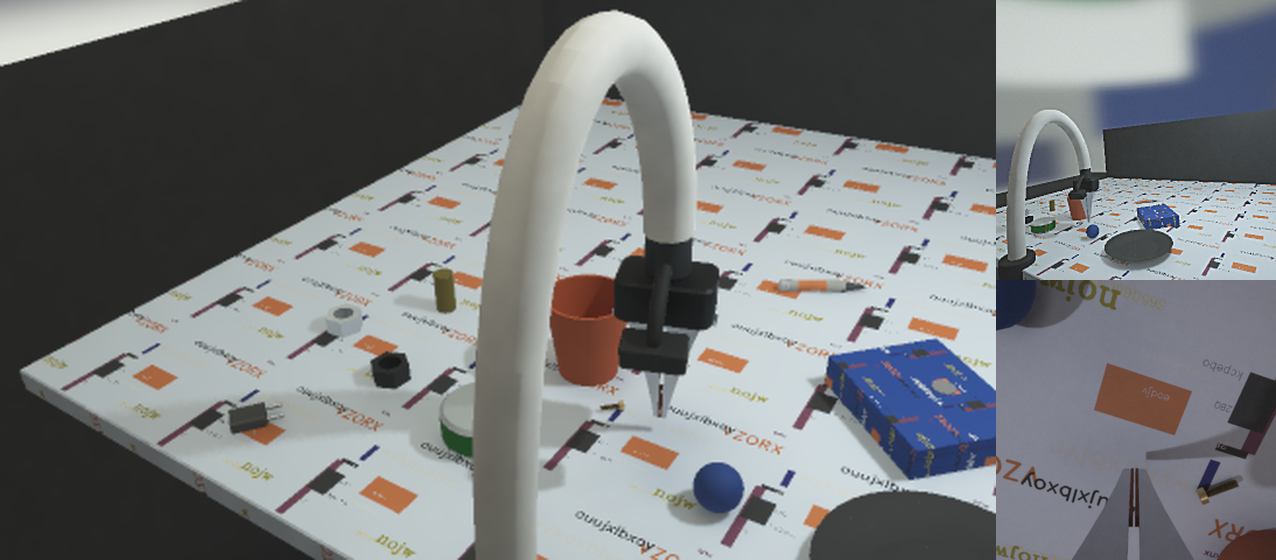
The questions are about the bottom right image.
Going straight from the surface at column 1260, row 422 to the bolt at pixel column 1215, row 490 covers 48 millimeters.
Going straight from the surface at column 1220, row 443 to the surface at column 1141, row 375 covers 62 millimeters.
Going straight from the surface at column 1047, row 299 to the surface at column 1235, row 531 covers 178 millimeters.
Going straight from the surface at column 1214, row 317 to the surface at column 1142, row 445 covers 78 millimeters.
The scene depth at the bolt at pixel column 1215, row 490 is 129 millimeters.
Depth-wise, of the surface at column 1235, row 531 and the surface at column 1260, row 422, the nearer is the surface at column 1260, row 422.
The depth of the surface at column 1220, row 443 is 128 millimeters.
Measured from the camera, the surface at column 1141, row 375 is 117 millimeters away.
